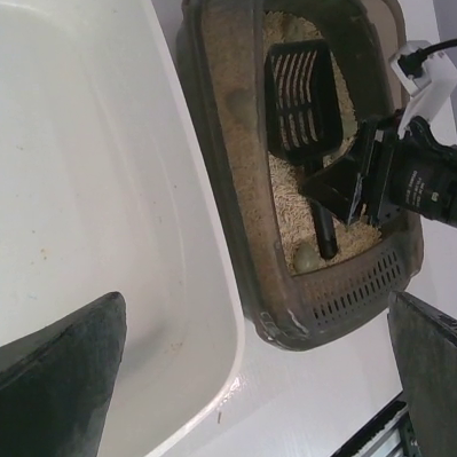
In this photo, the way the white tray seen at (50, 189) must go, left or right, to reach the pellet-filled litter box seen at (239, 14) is right.
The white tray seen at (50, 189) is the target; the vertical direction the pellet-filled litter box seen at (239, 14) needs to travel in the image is down.
